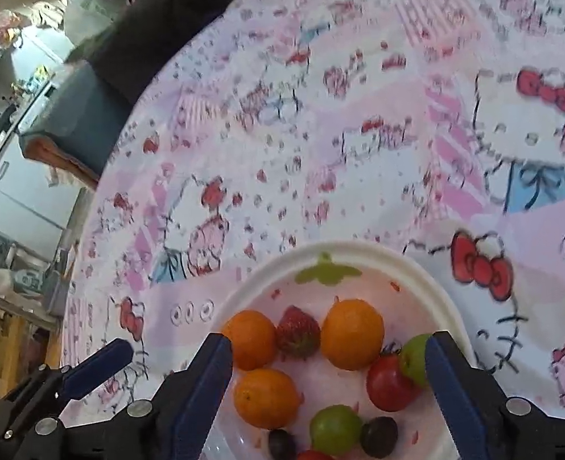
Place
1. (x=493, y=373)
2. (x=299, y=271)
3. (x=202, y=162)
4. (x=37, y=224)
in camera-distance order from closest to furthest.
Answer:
(x=493, y=373) < (x=299, y=271) < (x=202, y=162) < (x=37, y=224)

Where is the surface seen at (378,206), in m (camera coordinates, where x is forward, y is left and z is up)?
(0.241, -0.067, 0.017)

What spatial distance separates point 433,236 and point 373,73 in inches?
7.99

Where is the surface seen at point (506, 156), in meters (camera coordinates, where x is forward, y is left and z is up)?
(0.197, -0.149, 0.052)

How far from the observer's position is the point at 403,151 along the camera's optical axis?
252 mm

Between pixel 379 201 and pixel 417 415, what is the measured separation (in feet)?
0.482

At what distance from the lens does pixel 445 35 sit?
0.285m

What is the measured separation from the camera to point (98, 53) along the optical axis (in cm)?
53.2

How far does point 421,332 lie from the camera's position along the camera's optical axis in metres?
0.190

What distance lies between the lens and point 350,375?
0.698ft

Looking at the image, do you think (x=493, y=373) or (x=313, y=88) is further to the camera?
(x=313, y=88)

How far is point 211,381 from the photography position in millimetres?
94

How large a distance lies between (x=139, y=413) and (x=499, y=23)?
1.270 feet

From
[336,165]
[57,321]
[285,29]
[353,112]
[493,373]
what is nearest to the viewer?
[493,373]

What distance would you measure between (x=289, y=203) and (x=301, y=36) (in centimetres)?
29.1

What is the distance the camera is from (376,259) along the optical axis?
0.717ft

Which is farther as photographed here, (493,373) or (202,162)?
(202,162)

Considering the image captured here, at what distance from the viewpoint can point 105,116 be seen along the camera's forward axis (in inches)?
20.47

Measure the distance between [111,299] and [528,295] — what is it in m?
0.388

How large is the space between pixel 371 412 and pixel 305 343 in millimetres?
63

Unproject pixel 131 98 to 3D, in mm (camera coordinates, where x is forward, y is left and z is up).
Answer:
(540, 266, 226)

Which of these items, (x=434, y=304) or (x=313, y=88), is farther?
(x=313, y=88)

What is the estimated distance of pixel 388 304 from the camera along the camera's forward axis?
214 mm
